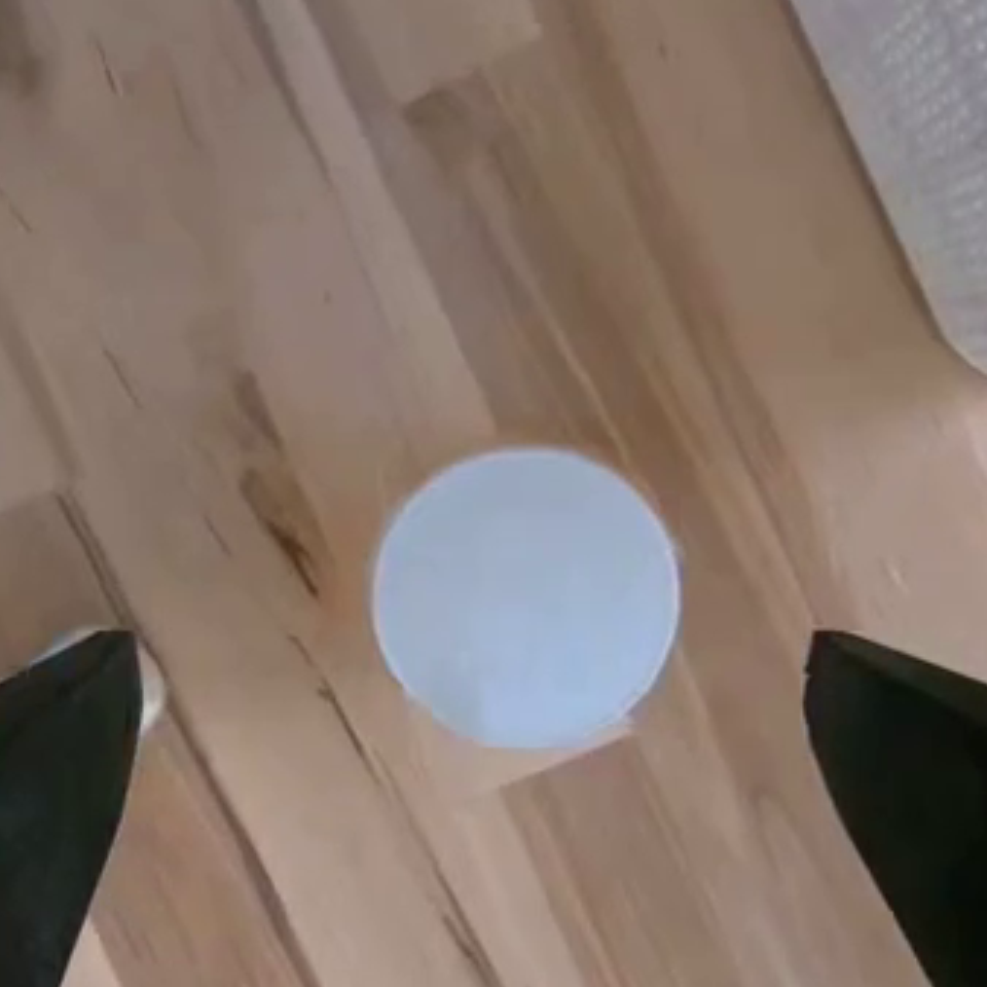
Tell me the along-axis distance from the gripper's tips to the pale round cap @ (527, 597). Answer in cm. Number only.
2.8
